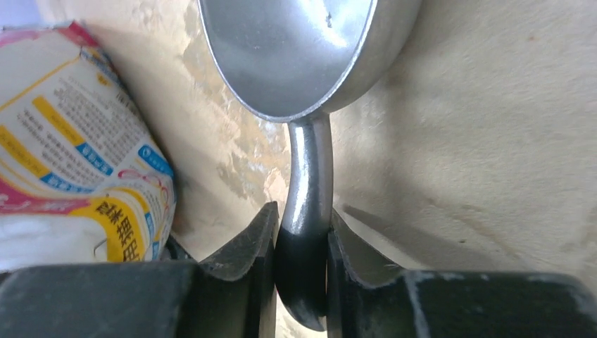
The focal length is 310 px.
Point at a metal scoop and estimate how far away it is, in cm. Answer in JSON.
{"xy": [303, 52], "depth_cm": 11.1}
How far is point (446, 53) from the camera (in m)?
0.091
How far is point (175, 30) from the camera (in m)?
0.202
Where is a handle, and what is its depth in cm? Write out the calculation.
Pixel: (301, 243)
Edge pixels: (282, 220), (330, 222)
Size in the image = sqrt((330 - 282)^2 + (222 - 220)^2) = 48 px
True size: about 1.7 cm
Distance from the camera = focal length * true size / size in the image = 310 * 1.7 / 48 = 11.0 cm
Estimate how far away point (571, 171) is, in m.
0.081
